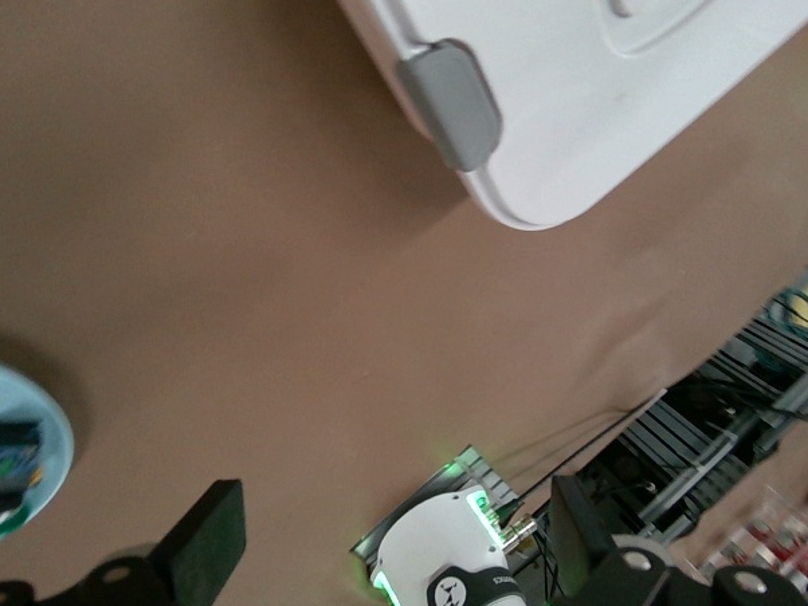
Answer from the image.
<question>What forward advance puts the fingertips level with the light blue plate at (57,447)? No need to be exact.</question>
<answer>roughly 0.21 metres</answer>
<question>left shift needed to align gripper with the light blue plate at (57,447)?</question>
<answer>yes</answer>
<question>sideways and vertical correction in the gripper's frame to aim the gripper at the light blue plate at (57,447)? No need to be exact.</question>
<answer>left by 0.27 metres, down by 0.07 metres</answer>
